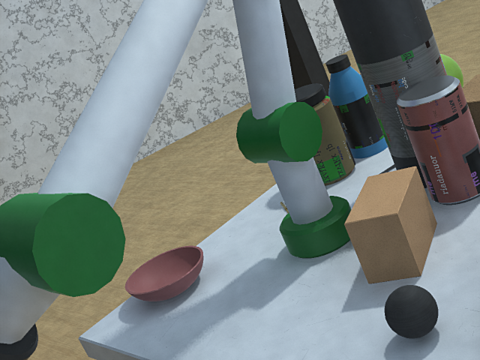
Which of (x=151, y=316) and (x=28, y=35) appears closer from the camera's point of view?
(x=151, y=316)

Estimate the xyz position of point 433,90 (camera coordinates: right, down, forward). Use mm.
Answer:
(194, -90, 794)

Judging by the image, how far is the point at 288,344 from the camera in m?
0.714

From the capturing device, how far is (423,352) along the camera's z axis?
0.624m

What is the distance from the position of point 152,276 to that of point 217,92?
355.7 cm

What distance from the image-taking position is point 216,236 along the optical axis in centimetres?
101.2

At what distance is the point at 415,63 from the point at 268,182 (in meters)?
2.392

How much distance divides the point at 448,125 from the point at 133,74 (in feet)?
1.180

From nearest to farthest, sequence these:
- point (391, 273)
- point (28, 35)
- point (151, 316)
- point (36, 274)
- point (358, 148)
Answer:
point (36, 274), point (391, 273), point (151, 316), point (358, 148), point (28, 35)

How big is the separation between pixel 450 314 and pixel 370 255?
4.10 inches

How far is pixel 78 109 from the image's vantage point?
165.27 inches

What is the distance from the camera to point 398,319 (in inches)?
24.67

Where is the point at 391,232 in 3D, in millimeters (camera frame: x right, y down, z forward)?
(137, 47, 716)

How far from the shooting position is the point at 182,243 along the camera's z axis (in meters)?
3.005

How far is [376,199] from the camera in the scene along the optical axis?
2.453 feet

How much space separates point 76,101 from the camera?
4.187 m

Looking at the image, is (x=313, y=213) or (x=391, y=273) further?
(x=313, y=213)
